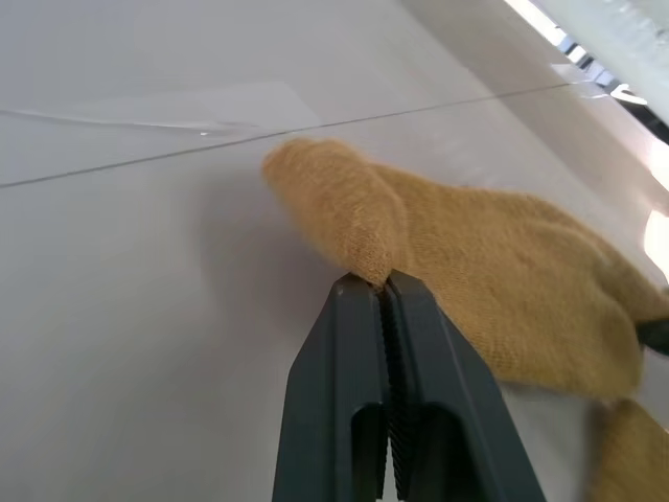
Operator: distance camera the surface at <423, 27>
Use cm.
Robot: 35.5
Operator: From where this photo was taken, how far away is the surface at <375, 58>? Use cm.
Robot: 27.2
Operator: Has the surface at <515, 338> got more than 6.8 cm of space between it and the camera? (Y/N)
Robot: Y
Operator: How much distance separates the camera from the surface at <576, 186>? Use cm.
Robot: 29.5
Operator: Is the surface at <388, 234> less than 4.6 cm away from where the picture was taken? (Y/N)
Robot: N
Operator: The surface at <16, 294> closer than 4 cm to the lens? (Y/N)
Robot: N
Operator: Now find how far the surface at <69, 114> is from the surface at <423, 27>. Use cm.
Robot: 31.4
